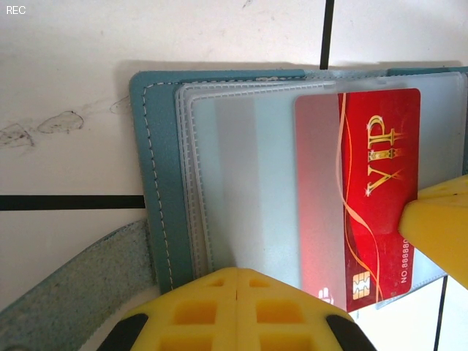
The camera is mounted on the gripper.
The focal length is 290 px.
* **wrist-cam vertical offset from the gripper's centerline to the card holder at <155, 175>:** 3.7 centimeters up.
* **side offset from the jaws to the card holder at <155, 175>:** 2.3 centimeters left.
